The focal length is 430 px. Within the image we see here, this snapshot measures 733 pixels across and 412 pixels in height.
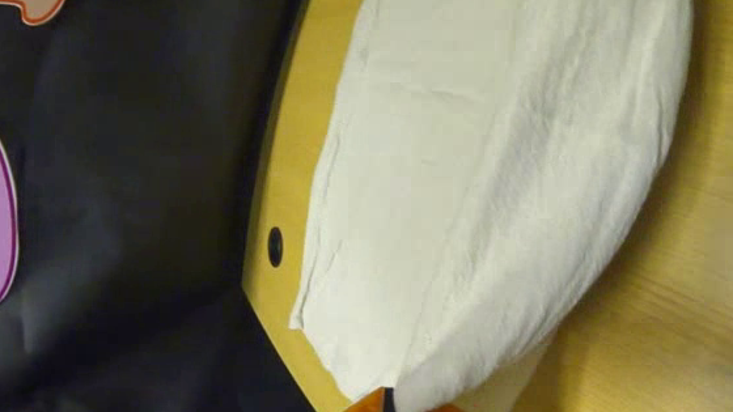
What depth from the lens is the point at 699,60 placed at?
4.71 inches

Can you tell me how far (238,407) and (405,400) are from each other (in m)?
0.600

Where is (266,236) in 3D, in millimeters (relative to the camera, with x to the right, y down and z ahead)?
(-134, 45, 546)

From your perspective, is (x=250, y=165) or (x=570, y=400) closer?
(x=570, y=400)

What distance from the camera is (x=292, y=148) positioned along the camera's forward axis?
49.8 centimetres

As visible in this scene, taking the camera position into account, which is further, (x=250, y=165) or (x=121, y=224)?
(x=250, y=165)

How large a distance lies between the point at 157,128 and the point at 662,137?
497 millimetres

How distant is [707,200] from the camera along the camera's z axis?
118mm

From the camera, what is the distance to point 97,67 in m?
0.377

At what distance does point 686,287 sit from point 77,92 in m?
0.541

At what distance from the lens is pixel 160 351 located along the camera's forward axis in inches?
20.39

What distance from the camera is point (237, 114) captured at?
20.72 inches

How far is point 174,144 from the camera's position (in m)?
0.477

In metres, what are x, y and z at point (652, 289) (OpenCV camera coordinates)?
(0.111, 0.037, 0.133)

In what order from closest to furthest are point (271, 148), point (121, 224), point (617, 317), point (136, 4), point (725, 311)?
point (725, 311), point (617, 317), point (136, 4), point (121, 224), point (271, 148)

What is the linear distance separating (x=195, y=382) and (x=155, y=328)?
0.118 metres

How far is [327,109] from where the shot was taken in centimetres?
43.4
